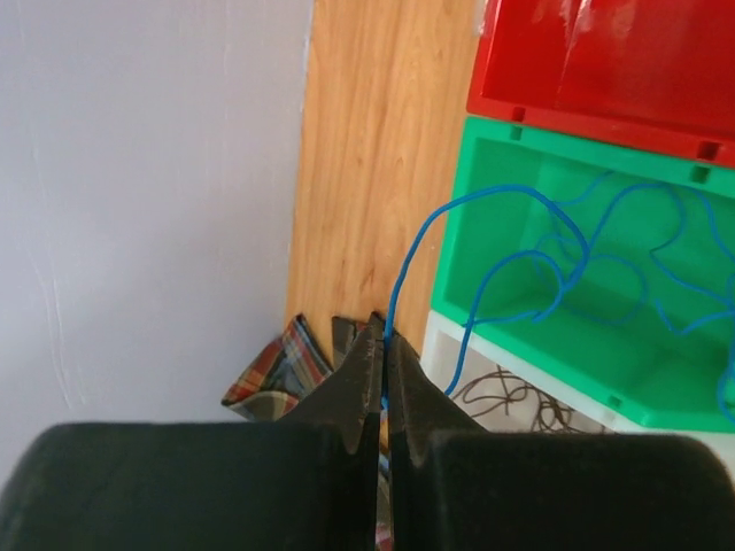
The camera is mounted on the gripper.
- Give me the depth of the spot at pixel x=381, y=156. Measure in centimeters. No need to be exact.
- 44 cm
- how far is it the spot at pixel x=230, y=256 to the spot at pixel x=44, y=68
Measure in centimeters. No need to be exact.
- 23 cm
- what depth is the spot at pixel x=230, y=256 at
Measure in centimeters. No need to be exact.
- 53 cm
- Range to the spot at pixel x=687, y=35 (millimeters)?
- 250 mm
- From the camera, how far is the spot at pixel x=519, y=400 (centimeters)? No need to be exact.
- 36 cm
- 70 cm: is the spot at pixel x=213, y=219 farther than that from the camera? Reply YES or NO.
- NO
